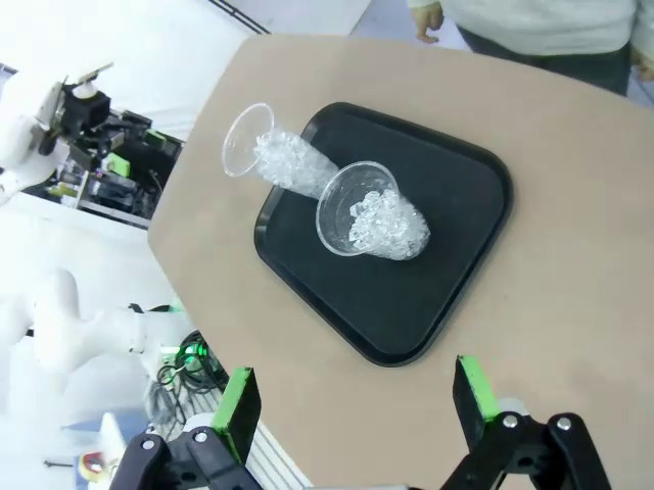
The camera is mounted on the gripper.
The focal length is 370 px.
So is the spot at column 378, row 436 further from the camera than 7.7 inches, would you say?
yes

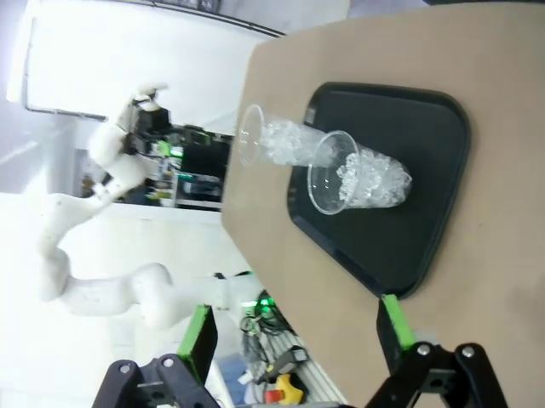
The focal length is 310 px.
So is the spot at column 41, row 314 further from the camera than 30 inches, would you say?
yes

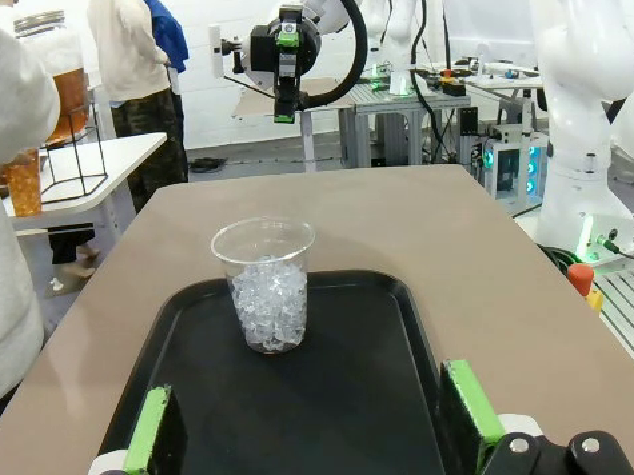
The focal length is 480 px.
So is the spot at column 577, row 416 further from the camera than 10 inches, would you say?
yes

